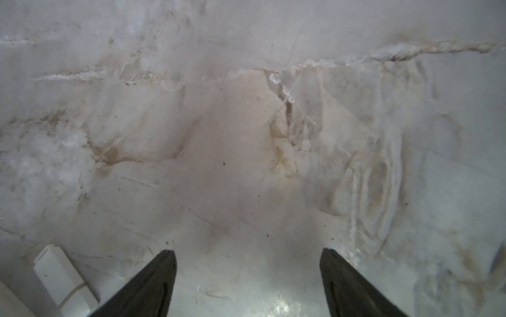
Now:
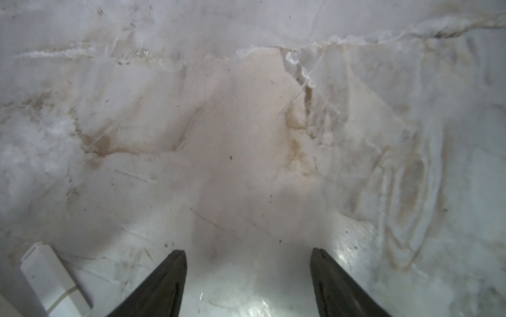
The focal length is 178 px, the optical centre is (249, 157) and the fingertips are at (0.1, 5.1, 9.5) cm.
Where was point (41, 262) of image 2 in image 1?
[53, 262]
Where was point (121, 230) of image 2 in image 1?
[126, 230]
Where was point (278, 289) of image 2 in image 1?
[267, 279]
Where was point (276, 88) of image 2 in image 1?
[261, 104]
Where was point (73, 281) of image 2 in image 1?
[82, 278]
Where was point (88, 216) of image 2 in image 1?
[97, 219]
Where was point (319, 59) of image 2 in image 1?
[297, 79]
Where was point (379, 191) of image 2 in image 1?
[351, 189]
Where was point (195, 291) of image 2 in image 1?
[193, 284]
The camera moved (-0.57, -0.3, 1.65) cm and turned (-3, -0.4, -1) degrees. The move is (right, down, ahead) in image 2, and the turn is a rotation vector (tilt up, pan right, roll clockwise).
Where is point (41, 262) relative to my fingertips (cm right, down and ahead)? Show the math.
In image 1: (53, 262)
Lens distortion: small
Corrected for the turn = (53, 262) rotated by (3, 0.4, 1) degrees = (59, 246)
Disparity in x = 59 - 41 = 18 px
Pixels from centre = 59 - 249 = -190 px
Depth = (focal length × move right - pixels from centre × move ahead) / disparity = (178 × (-0.57) - (-190) × 1.65) / 18 = (-101.46 - (-313.5)) / 18 = 212.04 / 18 = 11.8 cm
Right of the camera ≈ -13.8 cm
Down from the camera ≈ 6.5 cm
From the fingertips = (right, down, depth) - fingertips = (-13.8, 6.5, 11.8) - (0.1, 5.1, 9.5) = (-13.9, 1.4, 2.3) cm
Between the fingers? no
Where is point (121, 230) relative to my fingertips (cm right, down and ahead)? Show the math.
In image 1: (126, 230)
Lens distortion: small
Corrected for the turn = (126, 230) rotated by (3, 0.4, 1) degrees = (129, 217)
Disparity in y = 217 - 230 = -13 px
Pixels from centre = 217 - 157 = 60 px
Depth = (focal length × move down - pixels from centre × move ahead) / disparity = (178 × (-0.3) - 60 × 1.65) / (-13) = (-53.4 - 99) / (-13) = -152.4 / (-13) = 11.7 cm
Right of the camera ≈ -8.5 cm
Down from the camera ≈ 4.5 cm
From the fingertips = (right, down, depth) - fingertips = (-8.5, 4.5, 11.7) - (0.1, 5.1, 9.5) = (-8.6, -0.6, 2.2) cm
Between the fingers? no
